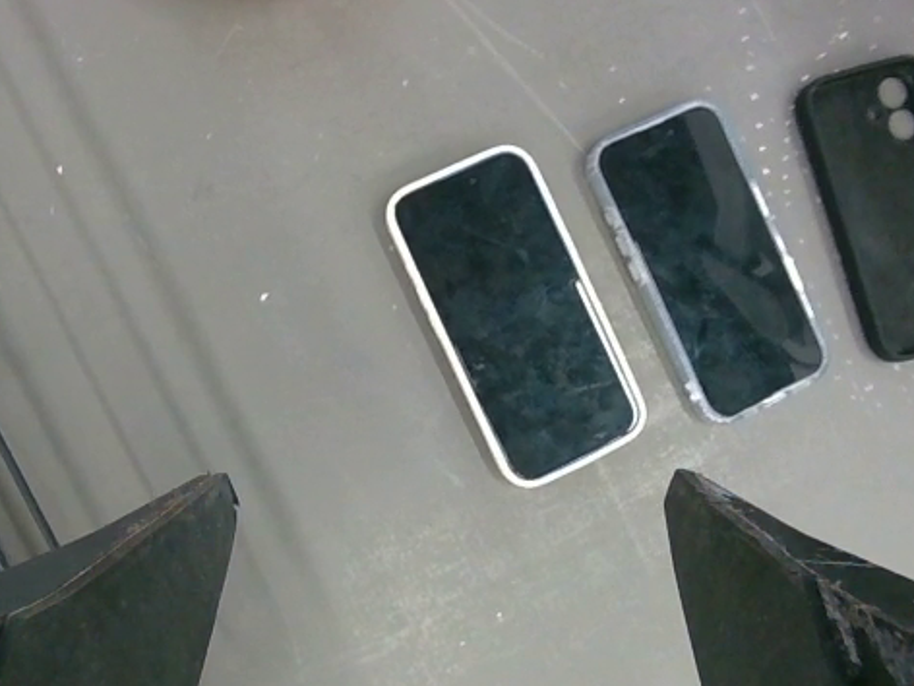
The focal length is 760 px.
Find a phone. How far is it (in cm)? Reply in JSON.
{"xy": [502, 287], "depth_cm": 35.3}
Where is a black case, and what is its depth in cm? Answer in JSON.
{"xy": [899, 206], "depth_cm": 39.2}
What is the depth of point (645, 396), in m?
0.372
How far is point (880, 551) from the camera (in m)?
0.385
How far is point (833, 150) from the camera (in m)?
0.387
